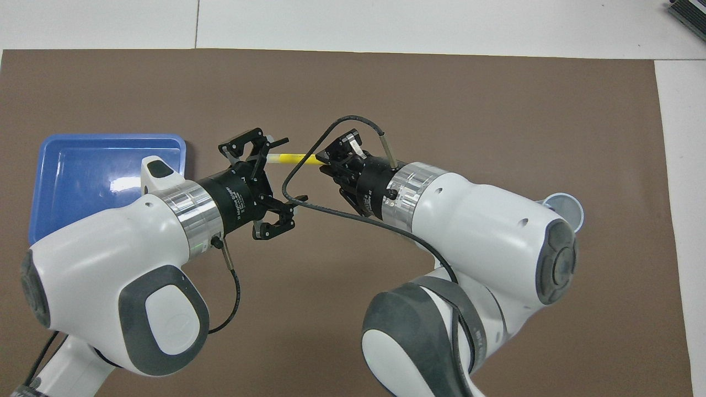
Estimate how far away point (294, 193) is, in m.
0.884
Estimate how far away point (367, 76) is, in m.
0.929
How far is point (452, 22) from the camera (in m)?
0.947
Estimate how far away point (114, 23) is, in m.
0.937
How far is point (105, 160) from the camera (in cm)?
88.7
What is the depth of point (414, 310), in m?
0.320
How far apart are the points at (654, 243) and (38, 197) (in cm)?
141.1
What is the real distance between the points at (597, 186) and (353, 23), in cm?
70.7
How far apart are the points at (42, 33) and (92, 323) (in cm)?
95.6
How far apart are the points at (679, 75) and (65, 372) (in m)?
1.330
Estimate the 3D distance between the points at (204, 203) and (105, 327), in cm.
15.1
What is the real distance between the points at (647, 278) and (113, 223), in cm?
104.0
